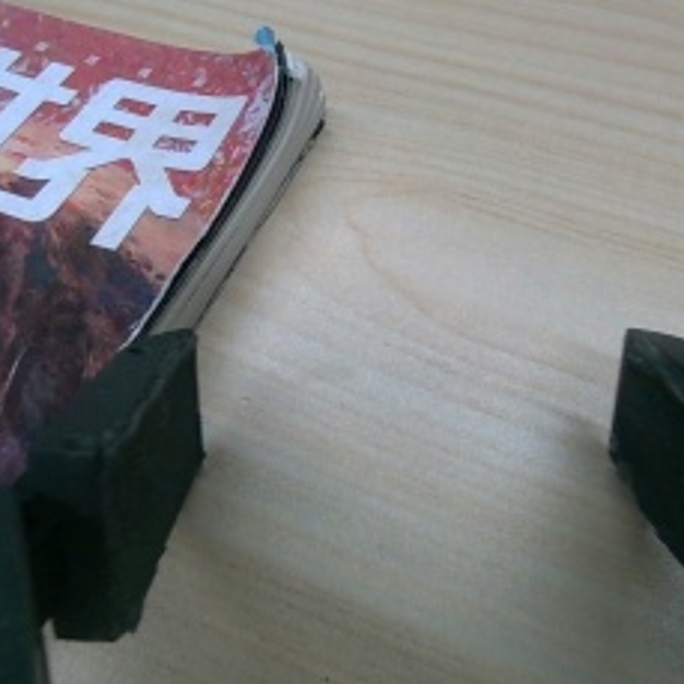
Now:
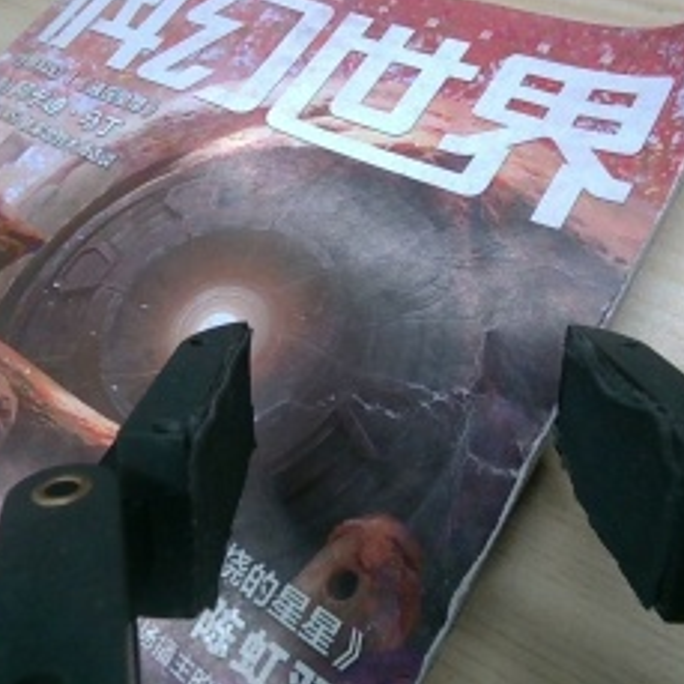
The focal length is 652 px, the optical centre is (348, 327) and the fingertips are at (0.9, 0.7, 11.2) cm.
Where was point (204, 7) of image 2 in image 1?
out of view
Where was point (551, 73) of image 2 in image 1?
[146, 96]
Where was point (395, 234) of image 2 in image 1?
out of view
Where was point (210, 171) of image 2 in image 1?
out of view
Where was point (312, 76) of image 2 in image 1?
out of view
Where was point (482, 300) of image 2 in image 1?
[19, 330]
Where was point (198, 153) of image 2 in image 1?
out of view
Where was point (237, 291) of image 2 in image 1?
out of view
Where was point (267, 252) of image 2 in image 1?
out of view
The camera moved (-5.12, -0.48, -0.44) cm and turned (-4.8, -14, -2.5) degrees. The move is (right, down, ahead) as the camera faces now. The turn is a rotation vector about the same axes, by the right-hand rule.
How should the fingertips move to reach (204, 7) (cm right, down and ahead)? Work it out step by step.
Same point in image 1: out of view, so can't triangulate
Estimated depth ≈ 18.1 cm
Right of the camera = (x - centre x) * depth / focal length = (204 - 348) * 18.1 / 652 = -4.0 cm
Down from the camera = (y - centre y) * depth / focal length = (7 - 327) * 18.1 / 652 = -8.9 cm
Offset = (right, down, depth) - fingertips = (-4.0, -8.9, 18.1) - (0.9, 0.7, 11.2) = (-4.9, -9.6, 6.9) cm
Is that point where the fingertips would close? no
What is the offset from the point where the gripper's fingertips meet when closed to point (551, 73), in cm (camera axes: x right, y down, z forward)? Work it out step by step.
Same point in image 1: (146, 96)
Lens distortion: small
Corrected for the turn = (146, 96) rotated by (4.8, 14, 2.5) degrees = (319, 39)
Parallax in x = 319 - 551 = -232 px
Pixels from centre = 319 - 348 = -29 px
Depth = (focal length * move right - pixels from centre * move ahead) / parallax = (652 * (-5.12) - (-29) * (-0.44)) / (-232) = (-3338.24 - 12.76) / (-232) = -3351 / (-232) = 14.4 cm
Right of the camera = (x - centre x) * depth / focal length = (551 - 348) * 14.4 / 652 = 4.5 cm
Down from the camera = (y - centre y) * depth / focal length = (73 - 327) * 14.4 / 652 = -5.6 cm
Offset = (right, down, depth) - fingertips = (4.5, -5.6, 14.4) - (0.9, 0.7, 11.2) = (3.6, -6.3, 3.2) cm
Is that point where the fingertips would close? no
